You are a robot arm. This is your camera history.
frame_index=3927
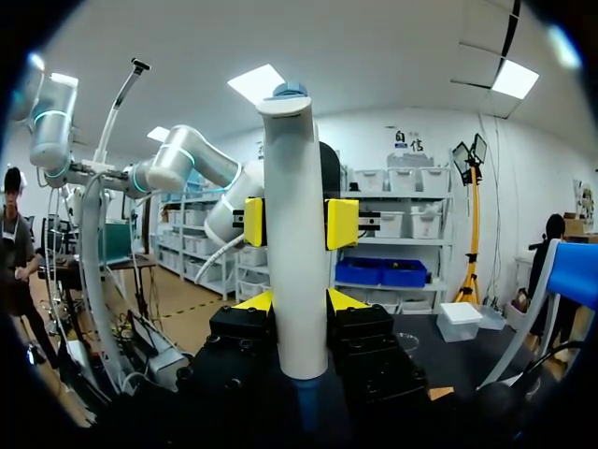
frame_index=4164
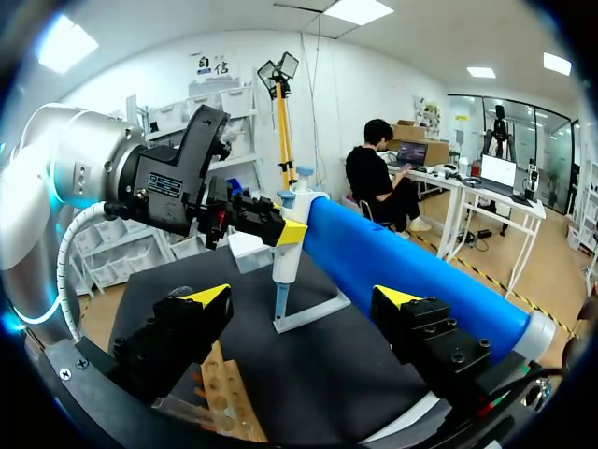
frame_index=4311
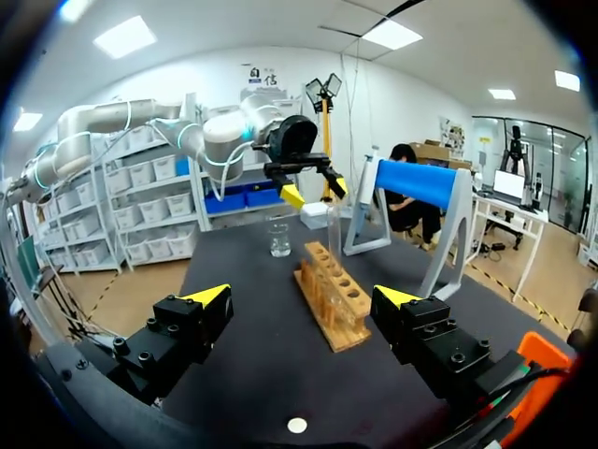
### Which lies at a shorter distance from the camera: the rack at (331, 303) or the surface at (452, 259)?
The rack at (331, 303).

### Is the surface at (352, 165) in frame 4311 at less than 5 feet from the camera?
No.

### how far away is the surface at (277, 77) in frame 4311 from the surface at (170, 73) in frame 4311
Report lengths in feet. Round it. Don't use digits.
Five feet.

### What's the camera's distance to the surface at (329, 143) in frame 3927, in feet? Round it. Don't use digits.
Eight feet.

